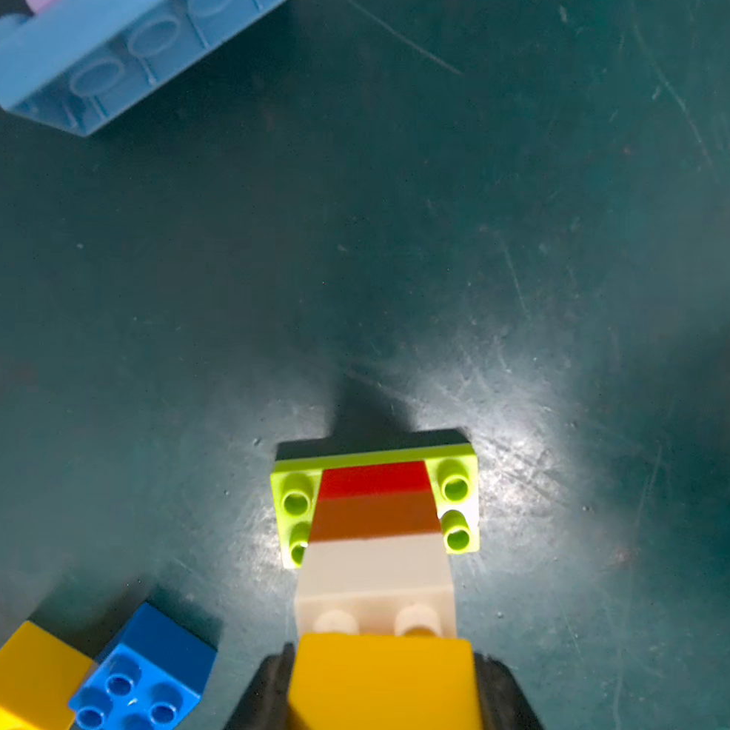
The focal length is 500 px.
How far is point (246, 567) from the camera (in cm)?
16.7
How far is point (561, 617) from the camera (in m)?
0.177
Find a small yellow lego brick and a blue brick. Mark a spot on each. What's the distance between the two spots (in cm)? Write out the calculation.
Small yellow lego brick: at (11, 716), depth ≈ 15.0 cm
Blue brick: at (144, 685), depth ≈ 15.9 cm
Gap in the image plane ≈ 3.7 cm
Depth gap = 15.9 − 15.0 = 0.9 cm
Total distance = √(gap in the image plane² + depth gap²) = √(3.7² + 0.9²) = 3.8 cm
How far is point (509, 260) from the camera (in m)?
0.140
